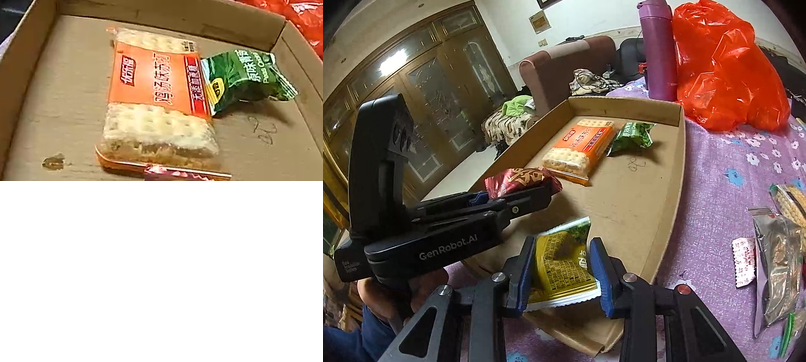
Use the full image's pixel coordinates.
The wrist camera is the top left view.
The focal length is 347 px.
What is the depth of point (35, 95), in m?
0.187
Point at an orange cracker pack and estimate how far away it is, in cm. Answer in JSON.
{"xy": [159, 104], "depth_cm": 17.4}
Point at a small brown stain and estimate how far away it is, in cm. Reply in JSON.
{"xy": [55, 162], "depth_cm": 16.0}
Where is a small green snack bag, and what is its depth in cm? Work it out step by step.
Position in the image: (243, 79)
Edge pixels: (242, 49), (253, 102)
Size in pixels = √((253 − 242)² + (102 − 49)²) = 54 px
Actual size ≈ 3.5 cm
Distance from the camera = focal length × actual size / size in pixels = 347 × 3.5 / 54 = 22.5 cm
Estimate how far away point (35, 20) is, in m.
0.197
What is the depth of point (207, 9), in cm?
27.5
